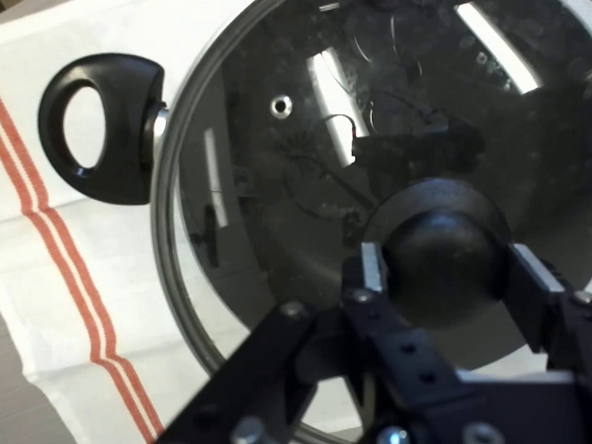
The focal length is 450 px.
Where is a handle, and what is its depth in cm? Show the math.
Pixel: (123, 76)
Edges: (87, 195), (110, 53)
Span in pixels = sqrt((110 - 87)**2 + (195 - 53)**2) = 144 px
Real span ~ 7.6 cm
Distance from the camera = focal length * real span / span in pixels = 450 * 7.6 / 144 = 23.8 cm
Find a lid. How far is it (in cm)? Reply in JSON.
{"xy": [353, 99], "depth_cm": 19.2}
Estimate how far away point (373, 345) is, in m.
0.101
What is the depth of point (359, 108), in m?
0.193
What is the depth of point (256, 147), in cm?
20.0
